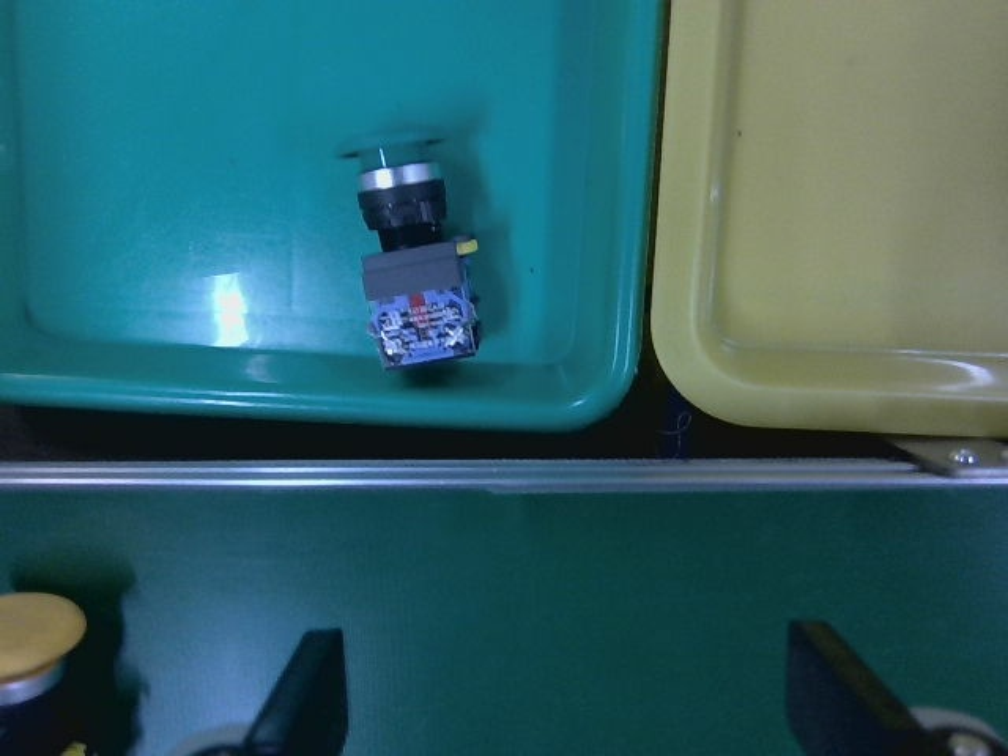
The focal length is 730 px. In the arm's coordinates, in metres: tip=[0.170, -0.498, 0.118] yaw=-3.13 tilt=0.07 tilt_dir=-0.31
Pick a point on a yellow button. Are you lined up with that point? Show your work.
Yellow button: at (43, 626)
Where the gripper would land: (559, 562)
Gap right in the picture ≈ -0.146 m
Gap up in the picture ≈ -0.013 m
Picture right, in the arm's axes = (cos(yaw), sin(yaw)) = (cos(-3.13), sin(-3.13)) = (-1.000, -0.012)
Picture up, in the arm's axes = (-sin(yaw), cos(yaw)) = (0.012, -1.000)
Move = gap right × picture right + gap up × picture up = -0.146 × (-1.000, -0.012) + (-0.013) × (0.012, -1.000) = (0.146, 0.015) m
Goal = tip + move = (0.170, -0.498) + (0.146, 0.015) = (0.316, -0.483) m
Length of the move = √(0.146² + 0.015²) = 0.147 m
Lined up (within 0.02 m)? 0.147 ≥ 0.02, so no
